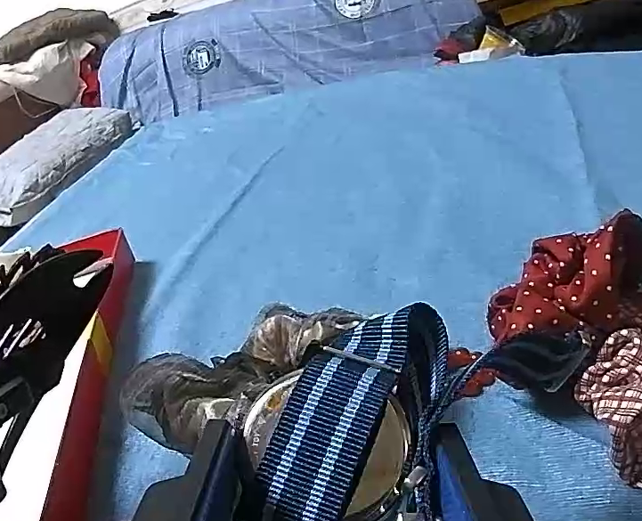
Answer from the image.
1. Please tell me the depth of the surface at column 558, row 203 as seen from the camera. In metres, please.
About 0.331 m
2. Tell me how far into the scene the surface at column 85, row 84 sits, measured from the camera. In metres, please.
About 2.033 m
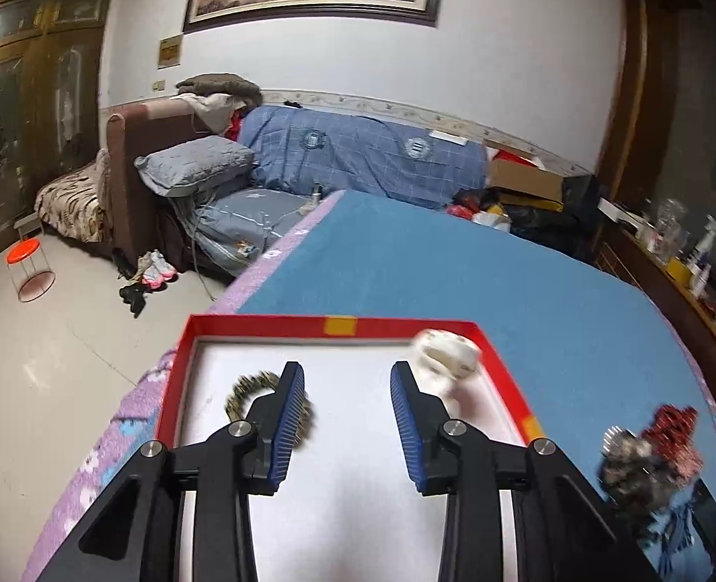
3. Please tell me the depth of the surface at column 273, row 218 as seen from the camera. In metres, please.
About 1.293 m
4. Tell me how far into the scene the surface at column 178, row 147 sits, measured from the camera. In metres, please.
About 1.253 m
